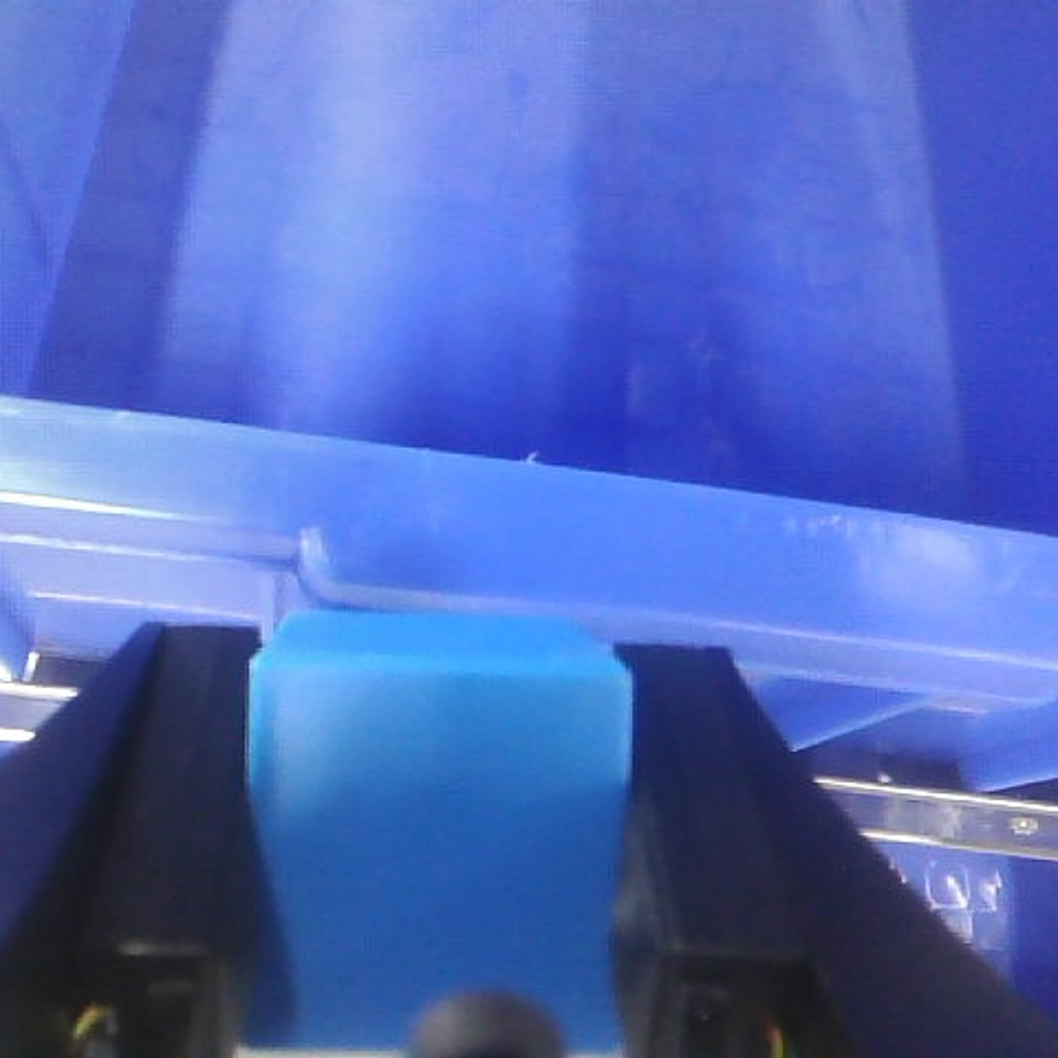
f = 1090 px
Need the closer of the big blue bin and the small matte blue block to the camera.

Going with the small matte blue block.

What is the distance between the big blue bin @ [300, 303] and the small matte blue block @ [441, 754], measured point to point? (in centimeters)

28.6 cm

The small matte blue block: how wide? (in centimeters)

Probably around 3.1 cm.

